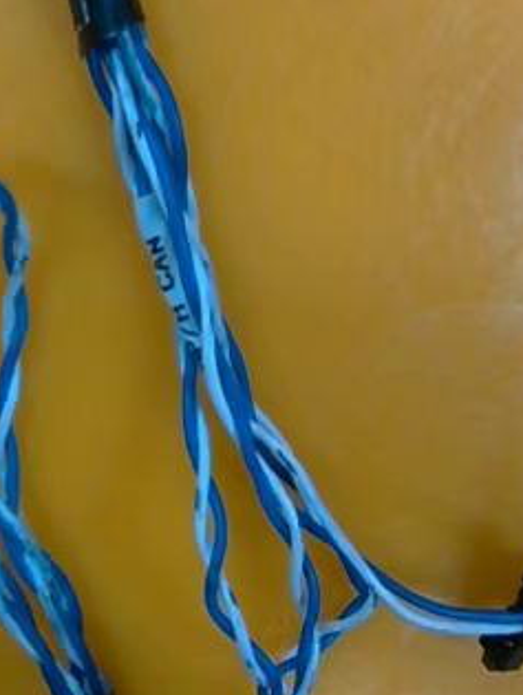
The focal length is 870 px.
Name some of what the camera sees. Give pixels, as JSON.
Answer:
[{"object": "blue-white cable", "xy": [164, 274]}]

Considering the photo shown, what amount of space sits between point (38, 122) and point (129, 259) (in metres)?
0.015

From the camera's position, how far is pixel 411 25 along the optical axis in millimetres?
80

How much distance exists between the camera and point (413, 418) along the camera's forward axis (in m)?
0.089

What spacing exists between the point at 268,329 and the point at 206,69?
2.4 cm

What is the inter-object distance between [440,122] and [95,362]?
3.8 centimetres

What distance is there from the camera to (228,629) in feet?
0.300

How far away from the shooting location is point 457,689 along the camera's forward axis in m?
0.098

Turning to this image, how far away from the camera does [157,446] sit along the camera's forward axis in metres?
0.086

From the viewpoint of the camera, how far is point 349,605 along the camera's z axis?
0.298 ft

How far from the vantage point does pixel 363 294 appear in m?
0.085

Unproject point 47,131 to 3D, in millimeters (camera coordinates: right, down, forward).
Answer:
(-19, -19, 78)

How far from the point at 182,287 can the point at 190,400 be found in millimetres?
12

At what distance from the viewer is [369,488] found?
0.090 m

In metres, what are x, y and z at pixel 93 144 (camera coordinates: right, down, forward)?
(-0.015, -0.018, 0.078)
